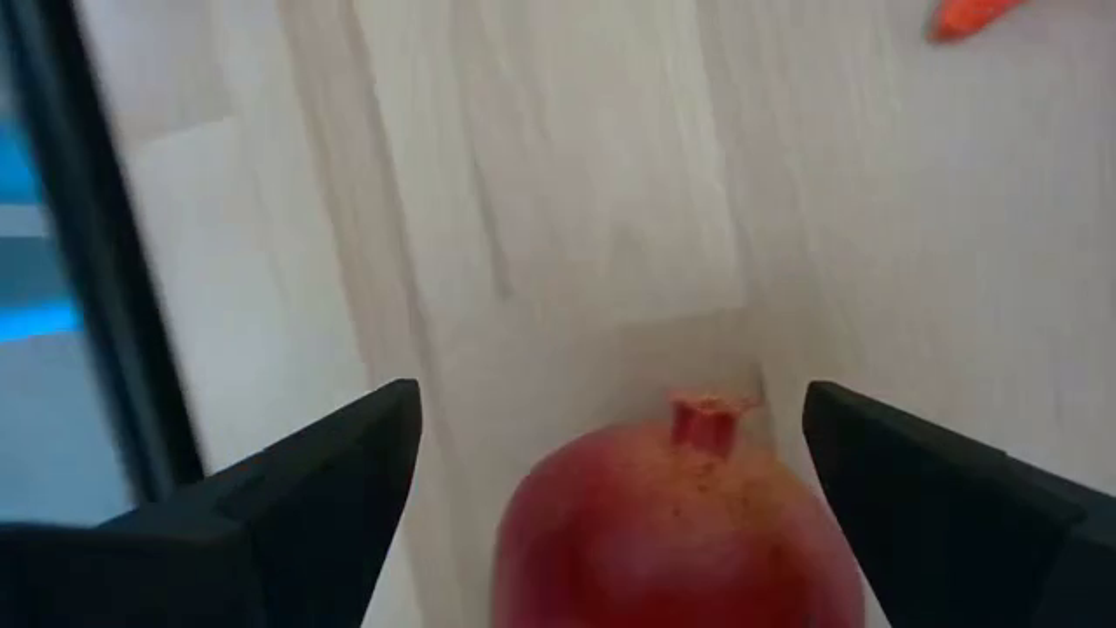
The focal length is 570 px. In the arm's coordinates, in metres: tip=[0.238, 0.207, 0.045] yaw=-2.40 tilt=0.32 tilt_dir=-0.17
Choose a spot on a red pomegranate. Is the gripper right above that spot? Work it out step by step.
Red pomegranate: pixel (668, 531)
Where the gripper would land: (635, 359)
Error right in the picture: about 0.010 m
Error up in the picture: about -0.020 m
Picture right, in the arm's axes = (cos(yaw), sin(yaw)) = (cos(-2.40), sin(-2.40)) = (-0.737, -0.675)
Picture up, in the arm's axes = (-sin(yaw), cos(yaw)) = (0.675, -0.737)
Move = error right * picture right + error up * picture up = 0.010 * (-0.737, -0.675) + (-0.020) * (0.675, -0.737) = (-0.021, 0.008) m
Goal = tip + move = (0.238, 0.207) + (-0.021, 0.008) = (0.217, 0.215) m
Length of the move = sqrt((-0.021)^2 + 0.008^2) = 0.022 m
Lined up (within 0.02 m)? 0.022 >= 0.02, so no
